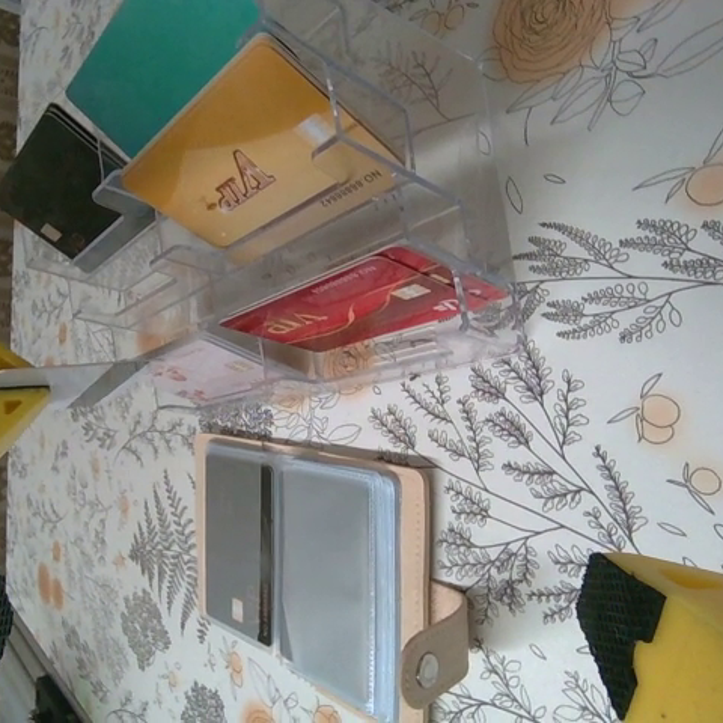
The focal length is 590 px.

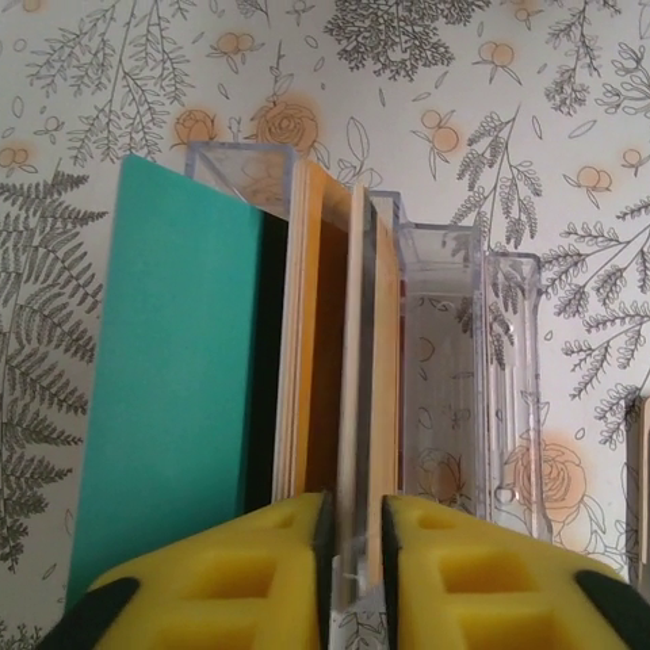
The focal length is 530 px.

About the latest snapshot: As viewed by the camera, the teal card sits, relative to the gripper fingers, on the left.
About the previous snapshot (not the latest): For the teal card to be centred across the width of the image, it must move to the right.
